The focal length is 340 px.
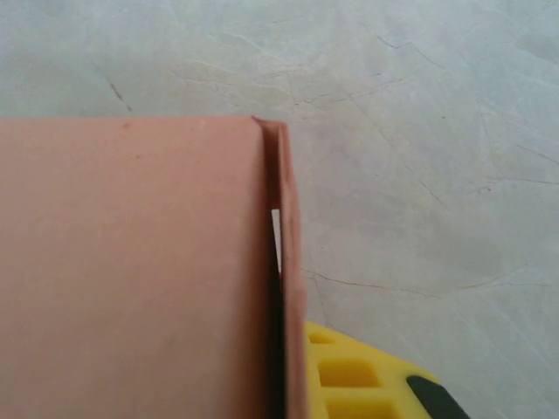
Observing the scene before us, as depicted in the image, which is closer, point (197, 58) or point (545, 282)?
point (545, 282)

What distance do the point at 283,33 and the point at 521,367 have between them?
0.528 feet

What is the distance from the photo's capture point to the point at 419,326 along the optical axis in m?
0.121

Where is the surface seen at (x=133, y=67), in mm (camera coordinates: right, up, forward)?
(-65, 65, 155)

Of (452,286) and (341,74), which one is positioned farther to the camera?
(341,74)

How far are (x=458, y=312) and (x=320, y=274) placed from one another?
5.1 cm

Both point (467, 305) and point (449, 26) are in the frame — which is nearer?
point (467, 305)

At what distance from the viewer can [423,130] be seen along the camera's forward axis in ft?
0.459

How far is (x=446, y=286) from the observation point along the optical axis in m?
0.124

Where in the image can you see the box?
(131,271)

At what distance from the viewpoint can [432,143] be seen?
138mm

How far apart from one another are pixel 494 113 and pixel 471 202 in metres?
0.041

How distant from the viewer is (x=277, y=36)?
15.5cm

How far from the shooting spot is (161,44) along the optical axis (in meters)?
0.157

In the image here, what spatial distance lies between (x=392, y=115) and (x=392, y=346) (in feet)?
0.297

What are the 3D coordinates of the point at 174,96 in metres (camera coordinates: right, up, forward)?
(-0.044, 0.050, 0.150)

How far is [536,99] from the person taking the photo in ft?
0.461

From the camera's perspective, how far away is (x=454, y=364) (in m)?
0.117
